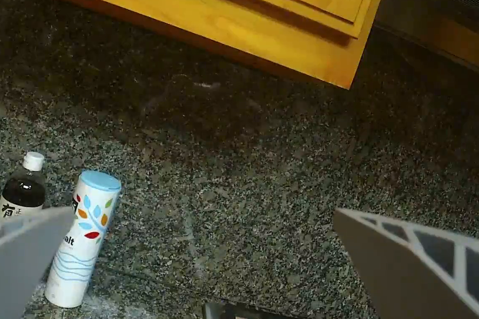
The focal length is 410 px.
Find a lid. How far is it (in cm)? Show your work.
Location: (99, 181)
Endpoints: (81, 173), (120, 188)
Size in the image = √((120 − 81)² + (188 − 173)²) = 42 px
True size ≈ 6.5 cm
Depth = focal length × true size / size in the image = 410 × 6.5 / 42 = 63.5 cm
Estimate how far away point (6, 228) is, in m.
0.089
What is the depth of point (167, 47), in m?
0.731
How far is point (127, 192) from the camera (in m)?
0.755
